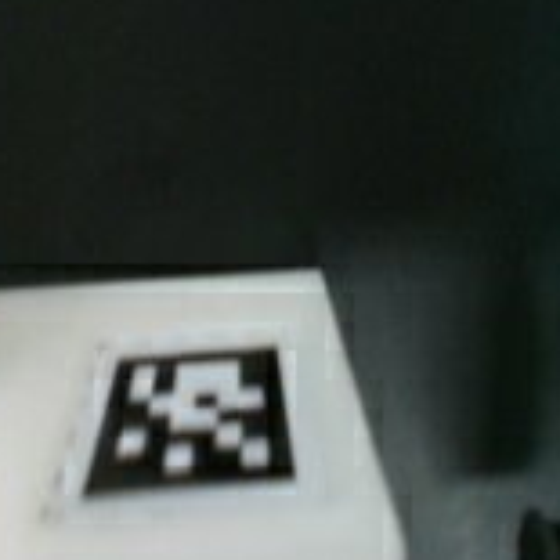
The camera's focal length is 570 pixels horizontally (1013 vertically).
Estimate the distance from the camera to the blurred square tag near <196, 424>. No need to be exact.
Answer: about 2 inches
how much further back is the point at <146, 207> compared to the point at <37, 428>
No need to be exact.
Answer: about 1 inch
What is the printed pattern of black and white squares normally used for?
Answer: Helping cameras work out position
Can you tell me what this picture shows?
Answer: It shows the corner of a pale surface with a black-and-white patterned square on it, against a dark, blurry background.
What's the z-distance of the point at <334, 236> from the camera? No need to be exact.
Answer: about 3 inches
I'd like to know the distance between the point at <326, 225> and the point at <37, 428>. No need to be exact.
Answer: about 2 inches
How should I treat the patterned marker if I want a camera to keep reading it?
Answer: Keep it flat, clean and uncovered.
